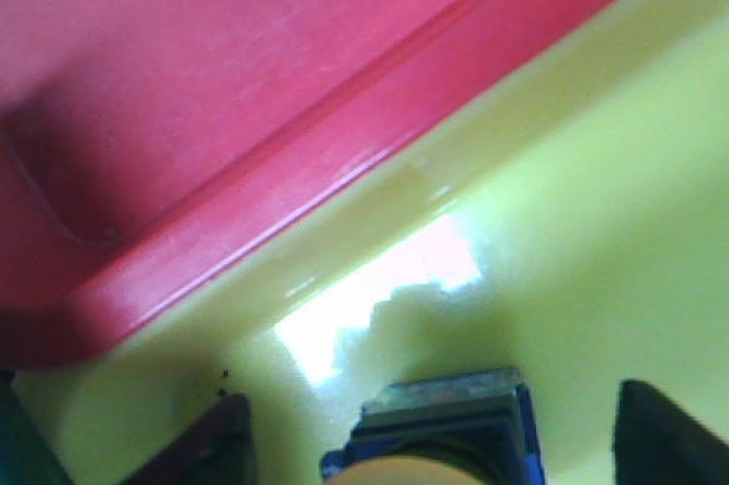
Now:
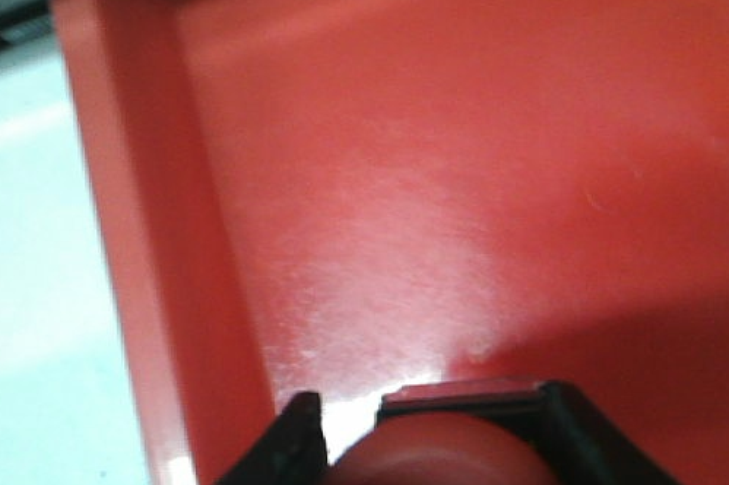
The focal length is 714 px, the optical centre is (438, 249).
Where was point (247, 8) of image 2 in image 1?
out of view
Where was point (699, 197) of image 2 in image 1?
out of view
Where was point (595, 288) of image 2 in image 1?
out of view
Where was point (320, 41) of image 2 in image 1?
out of view
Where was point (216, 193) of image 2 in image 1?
out of view
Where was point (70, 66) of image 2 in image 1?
out of view
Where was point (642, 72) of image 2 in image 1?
out of view
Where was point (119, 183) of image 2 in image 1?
out of view
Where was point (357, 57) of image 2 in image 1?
out of view
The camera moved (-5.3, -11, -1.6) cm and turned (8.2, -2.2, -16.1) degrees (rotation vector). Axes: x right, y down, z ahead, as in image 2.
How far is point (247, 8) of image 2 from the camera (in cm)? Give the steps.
Match in image 1: out of view, so can't triangulate
Depth by eye ≈ 21.7 cm
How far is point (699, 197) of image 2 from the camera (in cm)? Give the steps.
Match in image 1: out of view, so can't triangulate
Depth by eye ≈ 19.0 cm
